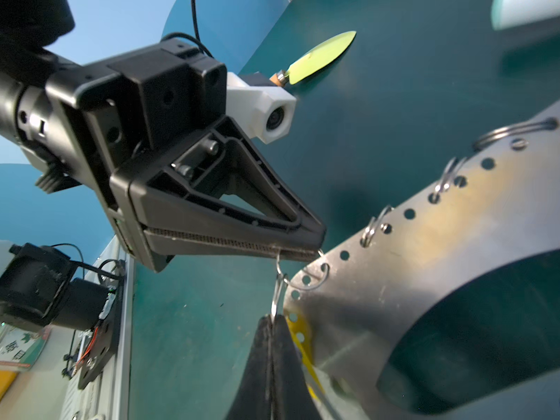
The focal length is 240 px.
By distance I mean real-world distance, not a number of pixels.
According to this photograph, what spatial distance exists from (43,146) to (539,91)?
0.885 feet

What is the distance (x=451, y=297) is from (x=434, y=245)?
3.2cm

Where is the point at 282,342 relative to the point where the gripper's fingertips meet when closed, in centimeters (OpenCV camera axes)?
(0.6, -0.5, -2.0)

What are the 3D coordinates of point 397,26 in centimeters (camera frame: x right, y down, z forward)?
(12.4, -18.3, 24.2)

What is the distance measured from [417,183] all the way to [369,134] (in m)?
0.064

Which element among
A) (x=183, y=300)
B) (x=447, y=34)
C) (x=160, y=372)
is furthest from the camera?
(x=183, y=300)

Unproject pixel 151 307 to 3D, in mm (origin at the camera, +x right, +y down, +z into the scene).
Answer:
(-167, 116, 306)

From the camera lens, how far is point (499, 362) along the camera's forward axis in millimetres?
100

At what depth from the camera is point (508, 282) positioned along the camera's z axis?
0.107m

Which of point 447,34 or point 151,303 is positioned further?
point 151,303

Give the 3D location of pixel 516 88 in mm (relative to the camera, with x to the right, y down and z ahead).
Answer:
(137, -66, 139)

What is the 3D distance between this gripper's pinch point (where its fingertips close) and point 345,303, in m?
0.039

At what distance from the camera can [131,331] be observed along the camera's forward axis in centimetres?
31.3

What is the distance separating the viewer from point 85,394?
29.7cm

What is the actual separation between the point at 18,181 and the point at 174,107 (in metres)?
0.669

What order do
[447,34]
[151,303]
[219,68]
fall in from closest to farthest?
[219,68] < [447,34] < [151,303]

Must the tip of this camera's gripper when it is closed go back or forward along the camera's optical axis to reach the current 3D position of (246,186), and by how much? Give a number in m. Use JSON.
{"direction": "forward", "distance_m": 0.040}

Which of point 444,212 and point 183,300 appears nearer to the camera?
point 444,212

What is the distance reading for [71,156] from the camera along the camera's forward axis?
0.113m

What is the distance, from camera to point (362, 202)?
0.171m

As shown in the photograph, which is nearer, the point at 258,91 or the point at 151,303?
the point at 258,91

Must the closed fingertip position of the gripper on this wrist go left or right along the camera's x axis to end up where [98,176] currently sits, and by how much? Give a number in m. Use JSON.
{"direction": "left", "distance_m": 0.084}

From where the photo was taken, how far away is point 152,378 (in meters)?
0.236

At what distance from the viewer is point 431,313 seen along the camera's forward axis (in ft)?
0.391

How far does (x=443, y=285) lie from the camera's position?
10.3cm

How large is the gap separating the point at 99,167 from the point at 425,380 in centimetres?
17.4

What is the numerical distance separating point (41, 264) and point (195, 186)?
351mm
